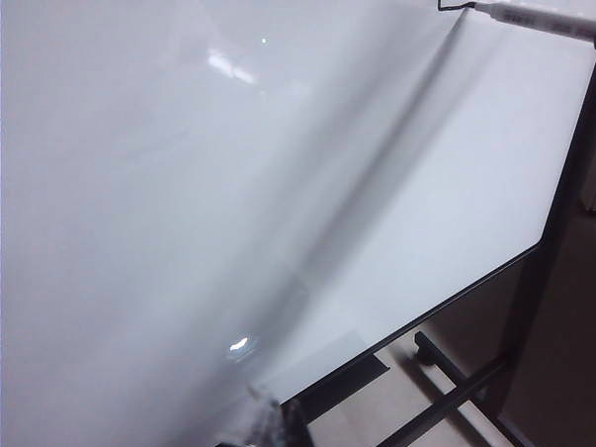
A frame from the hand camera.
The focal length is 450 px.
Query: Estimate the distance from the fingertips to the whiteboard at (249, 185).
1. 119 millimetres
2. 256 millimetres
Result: 2
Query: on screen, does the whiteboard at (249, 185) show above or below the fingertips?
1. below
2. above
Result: 2
